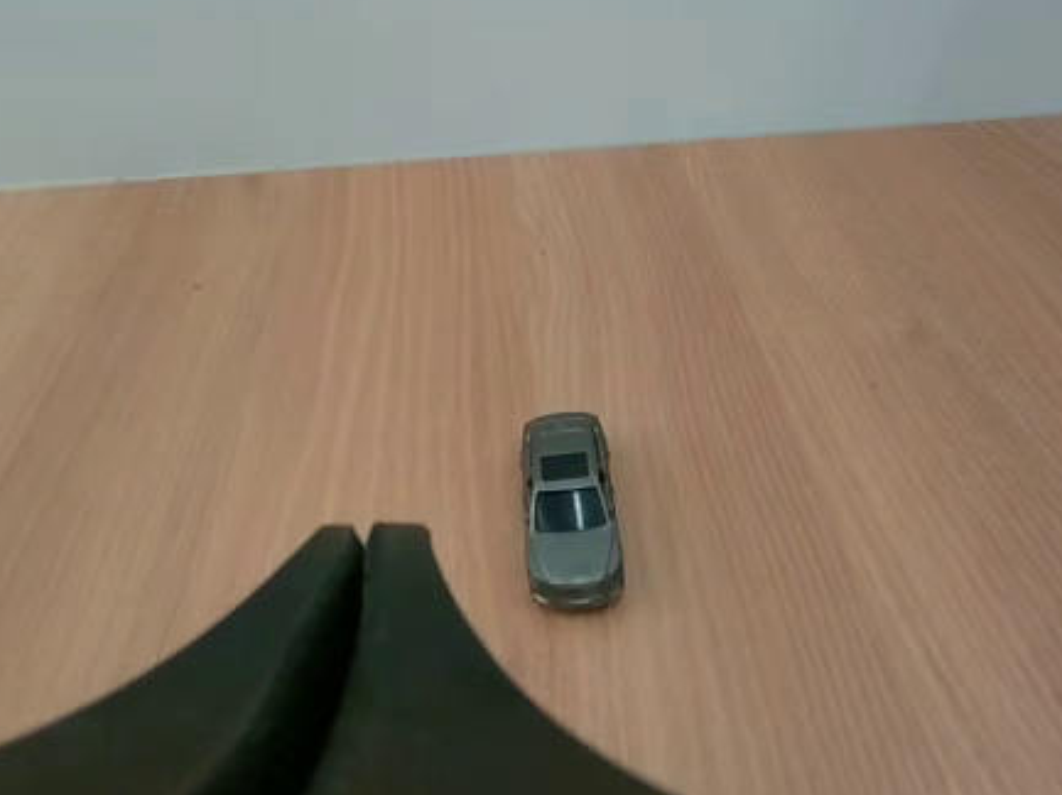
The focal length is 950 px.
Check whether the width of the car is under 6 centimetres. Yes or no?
Yes
